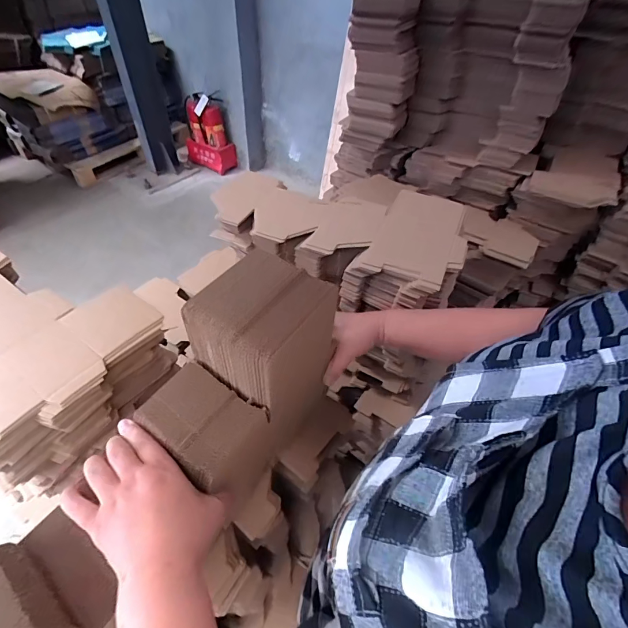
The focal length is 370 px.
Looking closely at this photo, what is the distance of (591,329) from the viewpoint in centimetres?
27.4

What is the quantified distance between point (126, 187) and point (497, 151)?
80.05 inches

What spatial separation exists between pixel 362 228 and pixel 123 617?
50.9 cm

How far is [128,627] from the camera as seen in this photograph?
228 mm

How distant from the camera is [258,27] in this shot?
137.7 centimetres

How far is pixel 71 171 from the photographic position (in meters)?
2.01

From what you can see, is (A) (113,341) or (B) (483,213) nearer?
(A) (113,341)

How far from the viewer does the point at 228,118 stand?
1.84m

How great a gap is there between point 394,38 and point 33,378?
0.77 meters

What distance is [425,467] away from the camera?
0.24 m

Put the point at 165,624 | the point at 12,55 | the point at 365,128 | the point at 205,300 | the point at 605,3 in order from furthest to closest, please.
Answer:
the point at 12,55, the point at 365,128, the point at 605,3, the point at 205,300, the point at 165,624

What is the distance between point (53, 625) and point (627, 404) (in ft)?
1.28

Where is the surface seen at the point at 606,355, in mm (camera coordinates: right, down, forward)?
(177, 25, 228)

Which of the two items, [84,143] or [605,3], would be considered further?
[84,143]

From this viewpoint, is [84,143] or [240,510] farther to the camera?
[84,143]

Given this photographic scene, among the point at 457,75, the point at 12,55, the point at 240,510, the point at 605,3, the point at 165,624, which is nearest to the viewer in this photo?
the point at 165,624

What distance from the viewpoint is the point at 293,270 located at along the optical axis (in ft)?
1.22

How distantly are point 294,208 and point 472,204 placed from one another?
16.68 inches

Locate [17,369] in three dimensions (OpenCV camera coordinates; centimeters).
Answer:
(-40.2, 7.5, 49.4)

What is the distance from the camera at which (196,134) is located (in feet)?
6.40

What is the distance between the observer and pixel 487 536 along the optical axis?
0.644 ft

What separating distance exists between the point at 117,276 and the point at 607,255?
6.932 feet

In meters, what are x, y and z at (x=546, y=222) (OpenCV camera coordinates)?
(0.441, -0.174, 0.714)
